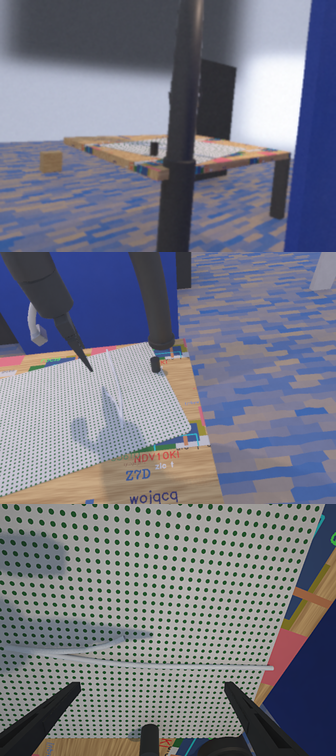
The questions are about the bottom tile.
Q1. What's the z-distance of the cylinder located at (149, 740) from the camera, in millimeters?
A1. 234 mm

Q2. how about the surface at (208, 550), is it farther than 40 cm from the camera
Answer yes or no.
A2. No

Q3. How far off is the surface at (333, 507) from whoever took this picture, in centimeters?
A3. 16.7 cm

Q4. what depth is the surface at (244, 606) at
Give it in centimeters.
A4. 19.8 cm

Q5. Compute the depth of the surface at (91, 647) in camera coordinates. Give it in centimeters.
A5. 19.9 cm

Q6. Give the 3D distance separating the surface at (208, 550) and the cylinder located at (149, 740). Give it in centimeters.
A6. 24.7 cm

